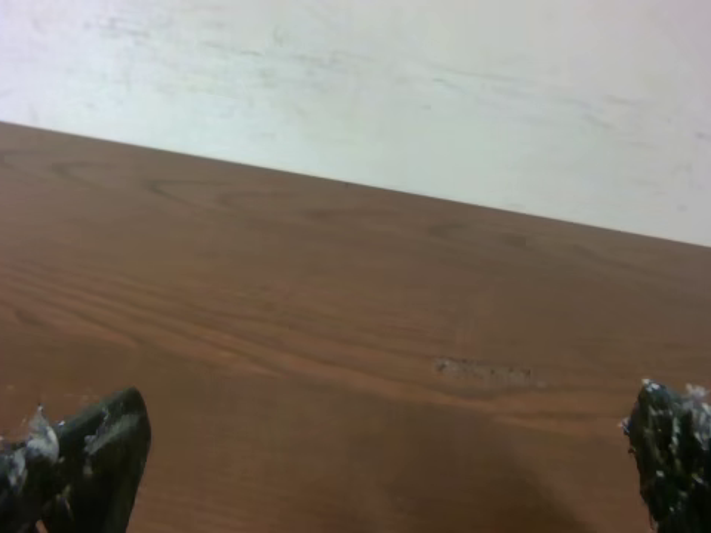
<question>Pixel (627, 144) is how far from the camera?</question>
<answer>50.0 cm</answer>
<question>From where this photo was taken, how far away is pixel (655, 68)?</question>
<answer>46.2 cm</answer>
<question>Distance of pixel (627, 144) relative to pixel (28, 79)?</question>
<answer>70.7 cm</answer>
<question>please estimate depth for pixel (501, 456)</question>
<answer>28.5 cm</answer>
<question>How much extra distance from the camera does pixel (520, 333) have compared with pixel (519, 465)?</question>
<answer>10.4 cm</answer>
